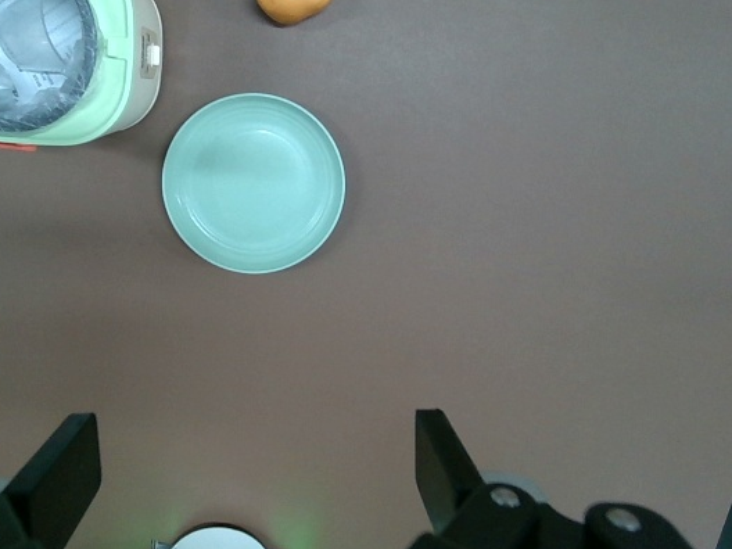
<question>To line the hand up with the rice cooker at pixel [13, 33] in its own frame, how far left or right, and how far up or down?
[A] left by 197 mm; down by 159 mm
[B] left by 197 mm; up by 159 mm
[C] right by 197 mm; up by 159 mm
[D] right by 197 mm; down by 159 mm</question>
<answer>[B] left by 197 mm; up by 159 mm</answer>
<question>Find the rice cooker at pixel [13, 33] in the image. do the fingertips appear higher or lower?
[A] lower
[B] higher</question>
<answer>[A] lower</answer>
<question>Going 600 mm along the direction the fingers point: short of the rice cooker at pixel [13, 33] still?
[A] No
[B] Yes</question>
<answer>[A] No</answer>
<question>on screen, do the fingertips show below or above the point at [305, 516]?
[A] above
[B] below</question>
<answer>[A] above</answer>
